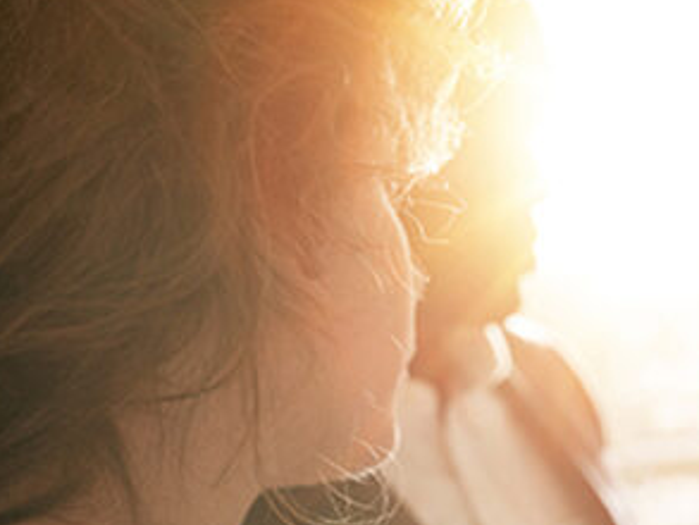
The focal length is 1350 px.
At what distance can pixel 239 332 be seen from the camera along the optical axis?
0.66 m

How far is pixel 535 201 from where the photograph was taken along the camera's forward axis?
122cm

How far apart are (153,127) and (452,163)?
562mm

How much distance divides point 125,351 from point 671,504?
2.42 metres

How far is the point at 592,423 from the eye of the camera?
1.74 meters

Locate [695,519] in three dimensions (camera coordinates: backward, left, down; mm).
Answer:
(-2856, -745, 553)

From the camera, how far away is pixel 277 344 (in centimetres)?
68

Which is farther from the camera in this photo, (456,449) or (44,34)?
(456,449)

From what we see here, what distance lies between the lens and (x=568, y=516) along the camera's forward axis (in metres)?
1.66

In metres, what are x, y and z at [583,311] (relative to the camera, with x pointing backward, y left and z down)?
(-2.77, -0.48, 0.10)

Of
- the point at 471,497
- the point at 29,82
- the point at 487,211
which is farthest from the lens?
the point at 471,497

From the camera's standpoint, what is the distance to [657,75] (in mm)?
2548

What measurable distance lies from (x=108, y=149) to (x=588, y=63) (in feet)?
6.59

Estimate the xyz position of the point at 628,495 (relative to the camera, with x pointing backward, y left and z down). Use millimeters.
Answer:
(-2848, -597, 498)

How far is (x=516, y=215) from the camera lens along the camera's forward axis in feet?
3.96

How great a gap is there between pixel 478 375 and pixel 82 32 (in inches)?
36.8

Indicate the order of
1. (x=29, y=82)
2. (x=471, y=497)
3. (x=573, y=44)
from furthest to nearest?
(x=573, y=44) > (x=471, y=497) > (x=29, y=82)

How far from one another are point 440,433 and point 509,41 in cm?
64

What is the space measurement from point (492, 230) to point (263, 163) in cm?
57

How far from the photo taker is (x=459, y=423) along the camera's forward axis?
1.64 metres

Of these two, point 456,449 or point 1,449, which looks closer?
point 1,449

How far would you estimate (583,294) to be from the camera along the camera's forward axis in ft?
9.00

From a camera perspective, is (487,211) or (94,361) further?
(487,211)
